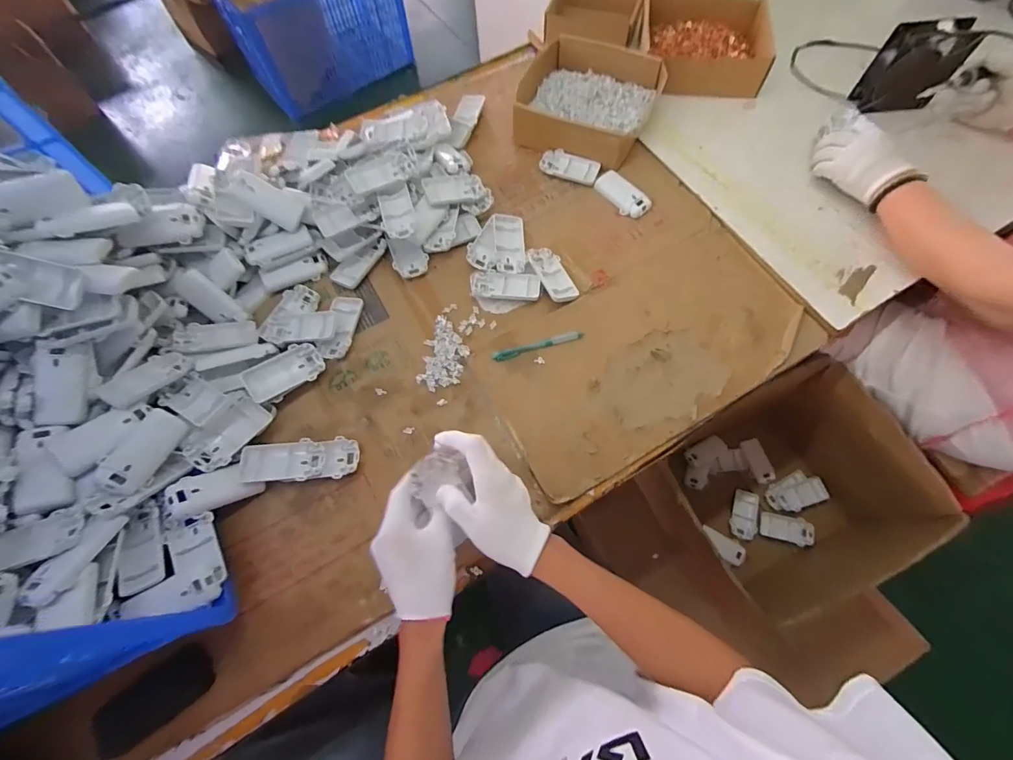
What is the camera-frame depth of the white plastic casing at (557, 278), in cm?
64.0
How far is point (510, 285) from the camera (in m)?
0.632
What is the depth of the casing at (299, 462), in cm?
54.0
